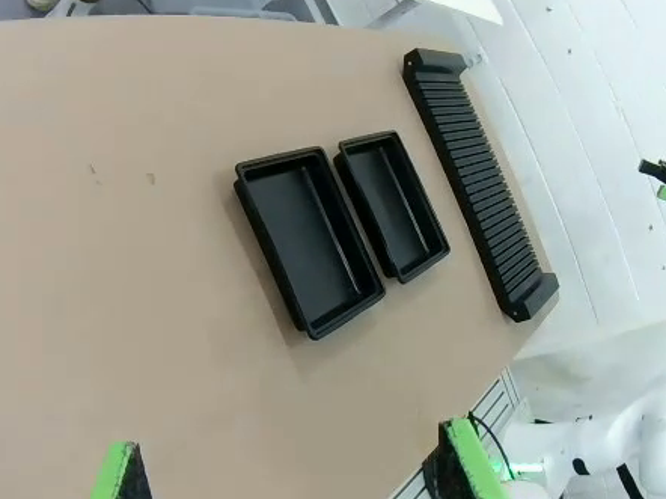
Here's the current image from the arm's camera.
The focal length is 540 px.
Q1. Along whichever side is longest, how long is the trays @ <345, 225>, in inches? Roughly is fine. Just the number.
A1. 8

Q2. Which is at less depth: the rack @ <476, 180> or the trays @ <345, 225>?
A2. trays

